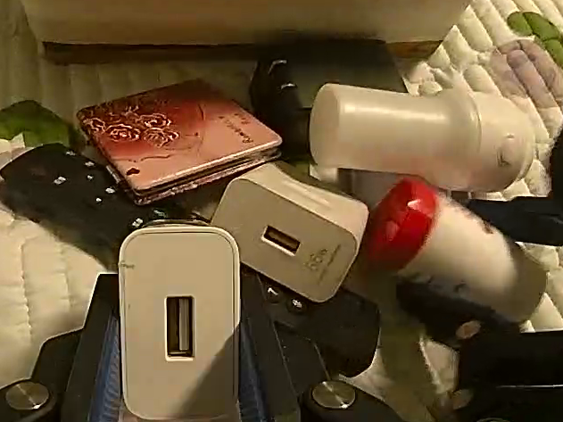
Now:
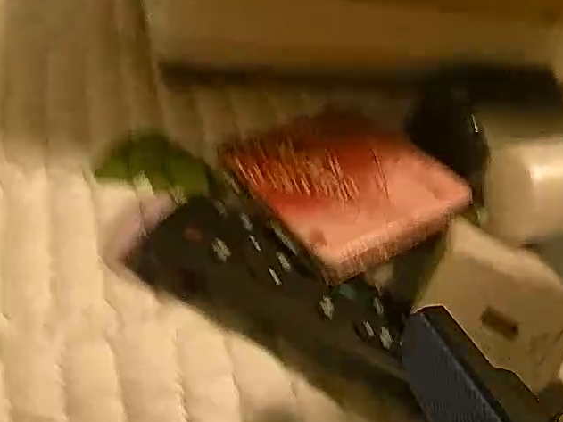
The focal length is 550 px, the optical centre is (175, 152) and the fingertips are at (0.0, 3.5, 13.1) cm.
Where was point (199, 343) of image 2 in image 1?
[42, 250]
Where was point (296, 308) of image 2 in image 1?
[118, 226]
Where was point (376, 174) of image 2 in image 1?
[198, 124]
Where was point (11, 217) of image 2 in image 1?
out of view
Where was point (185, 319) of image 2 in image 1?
[33, 233]
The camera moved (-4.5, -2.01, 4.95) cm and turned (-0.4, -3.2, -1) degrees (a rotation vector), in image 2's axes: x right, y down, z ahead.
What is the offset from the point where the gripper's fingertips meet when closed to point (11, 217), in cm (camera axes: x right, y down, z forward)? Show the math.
Same point in image 1: out of view, so can't triangulate
Depth by eye ≈ 17.0 cm
Right of the camera ≈ -5.3 cm
Down from the camera ≈ 2.1 cm
From the fingertips = (right, down, depth) − fingertips = (-5.3, 2.1, 17.0) − (0.0, 3.5, 13.1) = (-5.3, -1.4, 3.9) cm
Between the fingers? no
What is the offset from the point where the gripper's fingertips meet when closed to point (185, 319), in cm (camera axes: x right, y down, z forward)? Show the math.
Same point in image 1: (33, 233)
Lens distortion: small
Corrected for the turn = (33, 233) rotated by (0.4, 3.2, 1) degrees = (64, 226)
Parallax in x = 64 − 185 = -121 px
Pixels from centre = 64 − 175 = -111 px
Depth = (focal length × move right − pixels from centre × move ahead) ÷ parallax = (550 × (-4.5) − (-111) × 4.95) ÷ (-121) = (-2475 − (-549.45)) ÷ (-121) = -1925.55 ÷ (-121) = 15.9 cm
Right of the camera = (x − centre x) × depth ÷ focal length = (185 − 175) × 15.9 ÷ 550 = 0.3 cm
Down from the camera = (y − centre y) × depth ÷ focal length = (319 − 152) × 15.9 ÷ 550 = 4.8 cm
From the fingertips = (right, down, depth) − fingertips = (0.3, 4.8, 15.9) − (0.0, 3.5, 13.1) = (0.3, 1.3, 2.8) cm
Between the fingers? no
